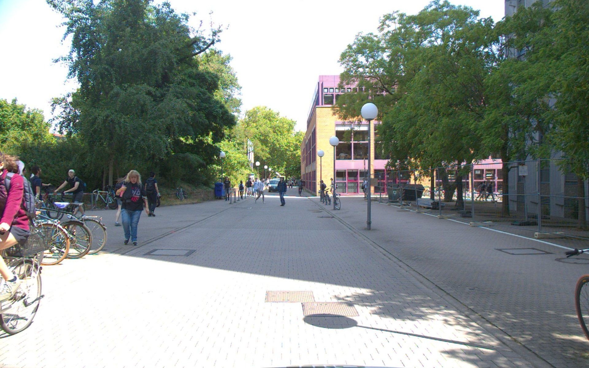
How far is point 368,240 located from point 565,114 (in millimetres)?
5486

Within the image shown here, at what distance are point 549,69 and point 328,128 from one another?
38.3 meters

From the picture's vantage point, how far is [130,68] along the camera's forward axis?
25.5 m

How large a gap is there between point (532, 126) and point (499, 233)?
393 centimetres

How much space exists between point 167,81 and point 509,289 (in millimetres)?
29475

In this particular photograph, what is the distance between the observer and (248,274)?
8.20 metres

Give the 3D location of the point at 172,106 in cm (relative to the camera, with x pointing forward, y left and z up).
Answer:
(2688, 687, 385)

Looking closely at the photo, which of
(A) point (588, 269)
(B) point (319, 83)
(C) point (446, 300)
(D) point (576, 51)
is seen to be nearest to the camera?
(C) point (446, 300)

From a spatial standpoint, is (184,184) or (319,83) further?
(319,83)

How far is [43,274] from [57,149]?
25.0 m

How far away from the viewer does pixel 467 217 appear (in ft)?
62.1

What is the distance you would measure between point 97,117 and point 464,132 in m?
16.8

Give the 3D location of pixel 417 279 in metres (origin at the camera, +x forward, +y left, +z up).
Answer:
(7.97, -1.90, -1.52)

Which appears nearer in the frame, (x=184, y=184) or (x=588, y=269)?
(x=588, y=269)

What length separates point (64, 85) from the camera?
2514 centimetres

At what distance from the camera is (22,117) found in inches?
1420

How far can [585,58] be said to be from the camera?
10.0 meters

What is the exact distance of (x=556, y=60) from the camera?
554 inches

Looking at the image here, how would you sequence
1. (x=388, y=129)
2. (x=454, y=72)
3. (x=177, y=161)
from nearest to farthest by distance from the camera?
(x=454, y=72)
(x=388, y=129)
(x=177, y=161)

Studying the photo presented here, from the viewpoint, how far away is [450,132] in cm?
1940

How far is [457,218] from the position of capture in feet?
62.2

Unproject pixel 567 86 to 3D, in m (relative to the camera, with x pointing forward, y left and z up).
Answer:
(10.07, -5.46, 1.82)

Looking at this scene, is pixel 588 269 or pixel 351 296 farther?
pixel 588 269
